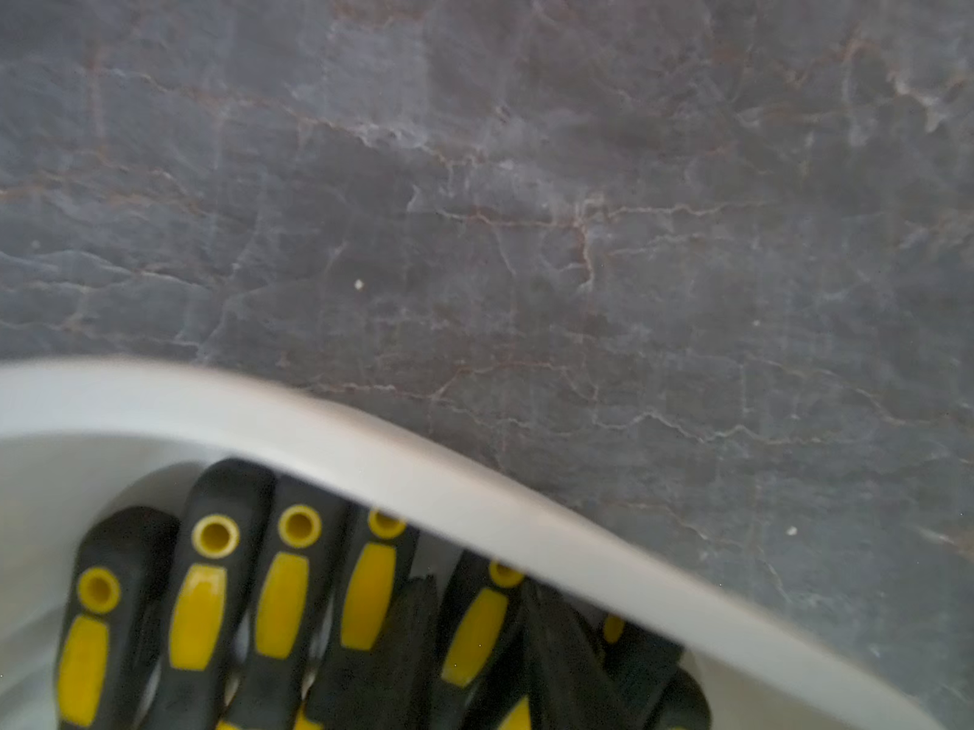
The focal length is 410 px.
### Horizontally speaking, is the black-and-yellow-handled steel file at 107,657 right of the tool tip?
no

